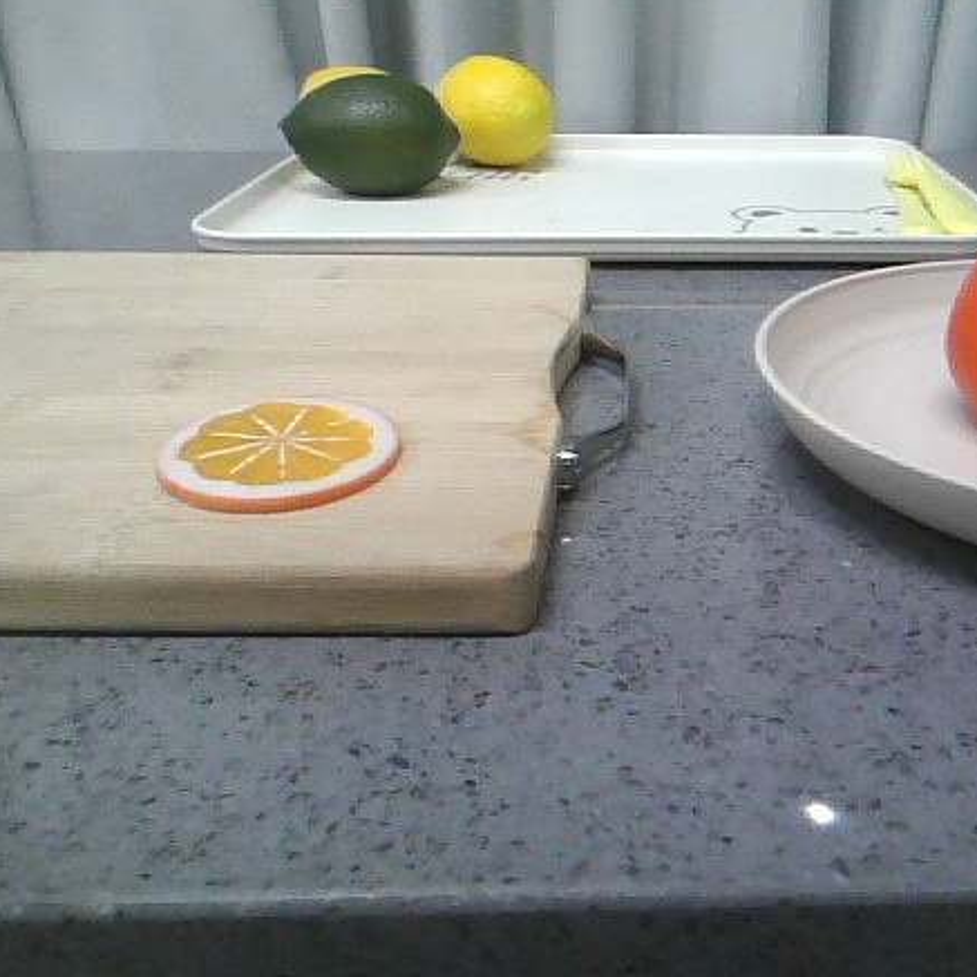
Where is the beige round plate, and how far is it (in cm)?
(859, 367), 36.3 cm
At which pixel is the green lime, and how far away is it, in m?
(365, 135), 0.573 m
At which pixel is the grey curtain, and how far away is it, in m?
(45, 27), 0.738 m
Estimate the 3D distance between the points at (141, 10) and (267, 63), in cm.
8.2
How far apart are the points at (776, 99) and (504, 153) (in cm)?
20.2
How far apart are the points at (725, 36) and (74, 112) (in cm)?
44.7
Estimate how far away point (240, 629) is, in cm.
23.2
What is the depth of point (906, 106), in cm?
74.8
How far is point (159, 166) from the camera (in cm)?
76.0
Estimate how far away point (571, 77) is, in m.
0.741
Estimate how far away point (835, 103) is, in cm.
78.7
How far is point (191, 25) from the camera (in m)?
0.715
